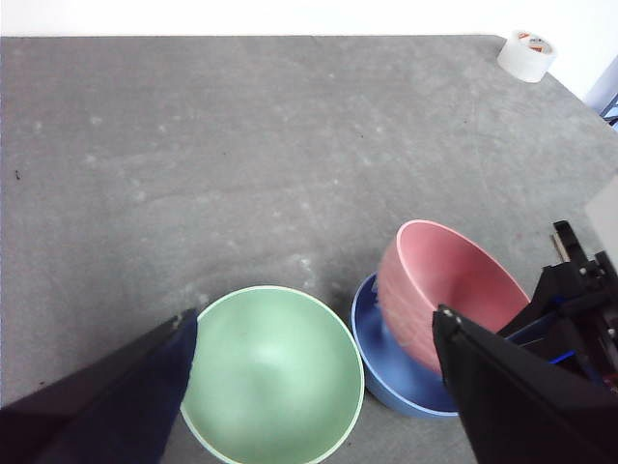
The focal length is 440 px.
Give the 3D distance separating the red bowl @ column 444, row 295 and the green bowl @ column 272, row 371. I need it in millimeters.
around 187 mm
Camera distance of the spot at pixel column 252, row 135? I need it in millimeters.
around 639 mm
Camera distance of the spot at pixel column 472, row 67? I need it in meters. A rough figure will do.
around 0.96 m
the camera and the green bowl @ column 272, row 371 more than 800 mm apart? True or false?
false
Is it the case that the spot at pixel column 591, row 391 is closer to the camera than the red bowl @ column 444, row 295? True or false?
true
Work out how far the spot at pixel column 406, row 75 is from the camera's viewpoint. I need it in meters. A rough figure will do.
around 0.87 m
